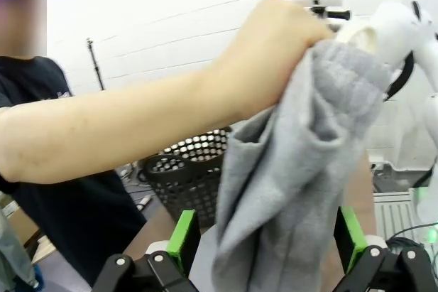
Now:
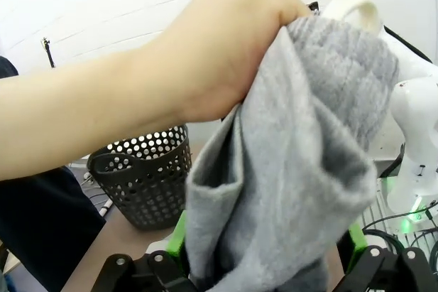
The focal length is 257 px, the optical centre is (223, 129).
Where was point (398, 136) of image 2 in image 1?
[432, 148]
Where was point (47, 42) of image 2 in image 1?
[91, 42]
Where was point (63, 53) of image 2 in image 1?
[105, 53]
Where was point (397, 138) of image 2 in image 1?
[431, 151]
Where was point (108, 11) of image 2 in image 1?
[151, 14]
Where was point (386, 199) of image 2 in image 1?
[416, 209]
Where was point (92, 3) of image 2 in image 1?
[135, 6]
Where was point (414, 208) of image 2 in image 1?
out of view
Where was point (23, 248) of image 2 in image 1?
[69, 239]
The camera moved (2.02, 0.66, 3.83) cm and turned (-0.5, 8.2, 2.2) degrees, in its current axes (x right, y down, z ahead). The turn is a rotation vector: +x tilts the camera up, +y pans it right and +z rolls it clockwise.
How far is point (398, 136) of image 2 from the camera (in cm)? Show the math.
Same point in image 1: (432, 148)
Lens distortion: too large to triangulate
Depth by eye ≈ 162.4 cm
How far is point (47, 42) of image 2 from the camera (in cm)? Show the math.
Same point in image 1: (91, 42)
Lens distortion: too large to triangulate
Depth by eye ≈ 144.5 cm
